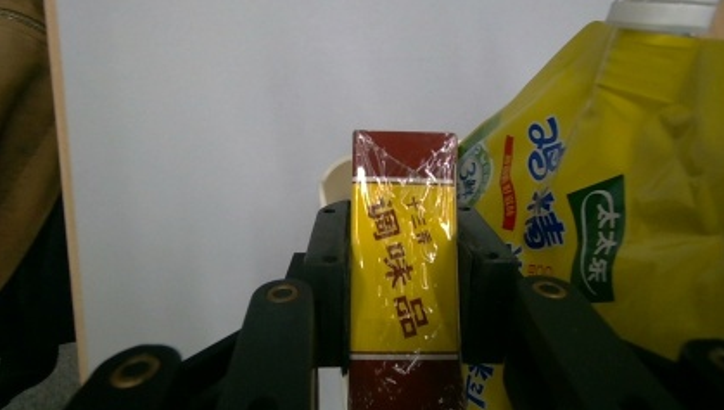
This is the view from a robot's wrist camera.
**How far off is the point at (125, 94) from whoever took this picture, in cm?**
~25.5cm

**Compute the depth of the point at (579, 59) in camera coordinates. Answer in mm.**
~125mm

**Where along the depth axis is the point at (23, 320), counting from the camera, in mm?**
~309mm

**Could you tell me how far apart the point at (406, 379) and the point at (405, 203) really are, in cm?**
~3.8cm

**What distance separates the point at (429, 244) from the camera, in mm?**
~85mm

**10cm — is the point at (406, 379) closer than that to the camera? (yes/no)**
Yes

